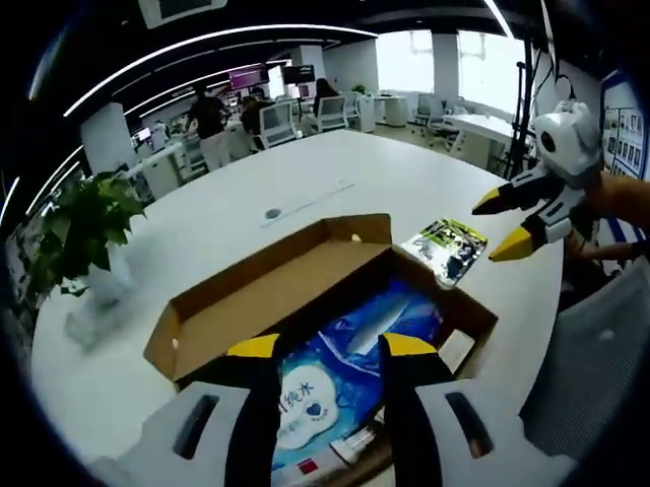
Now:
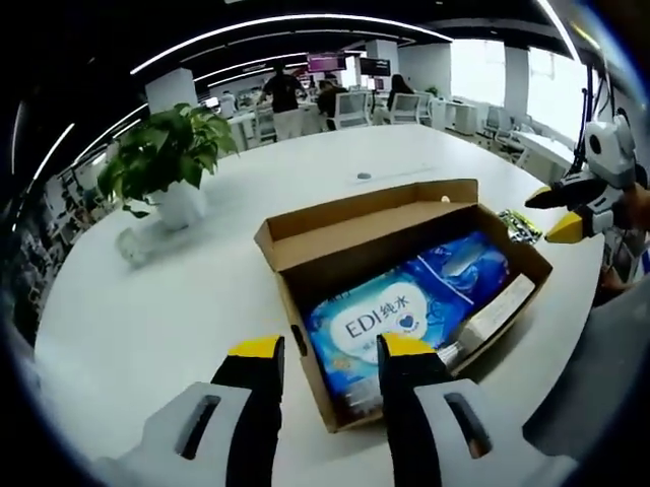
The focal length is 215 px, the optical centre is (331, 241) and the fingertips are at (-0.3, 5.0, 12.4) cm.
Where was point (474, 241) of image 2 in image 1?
[394, 293]
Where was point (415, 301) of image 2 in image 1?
[321, 386]
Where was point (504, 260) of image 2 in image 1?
[433, 310]
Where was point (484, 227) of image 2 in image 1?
[406, 272]
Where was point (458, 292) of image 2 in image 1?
[369, 371]
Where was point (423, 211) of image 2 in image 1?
[327, 269]
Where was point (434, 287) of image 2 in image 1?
[340, 367]
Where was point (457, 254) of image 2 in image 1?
[369, 318]
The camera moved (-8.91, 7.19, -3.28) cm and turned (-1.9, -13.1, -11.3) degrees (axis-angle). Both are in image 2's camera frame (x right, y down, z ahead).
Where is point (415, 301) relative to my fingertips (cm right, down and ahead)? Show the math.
Same point in image 1: (321, 386)
Lens distortion: too large to triangulate
Depth by eye: about 21.8 cm
Right of the camera: about 9.2 cm
Down from the camera: about 6.6 cm
Offset = (right, down, depth) - fingertips = (9.2, 6.6, 21.8) - (-0.3, 5.0, 12.4) = (9.5, 1.6, 9.4) cm
Between the fingers? no
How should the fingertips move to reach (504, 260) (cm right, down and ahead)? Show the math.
Same point in image 1: (433, 310)
Lens distortion: too large to triangulate
Depth by eye: about 22.4 cm
Right of the camera: about 23.6 cm
Down from the camera: about 2.6 cm
Offset = (right, down, depth) - fingertips = (23.6, 2.6, 22.4) - (-0.3, 5.0, 12.4) = (23.9, -2.4, 10.0) cm
Between the fingers? no
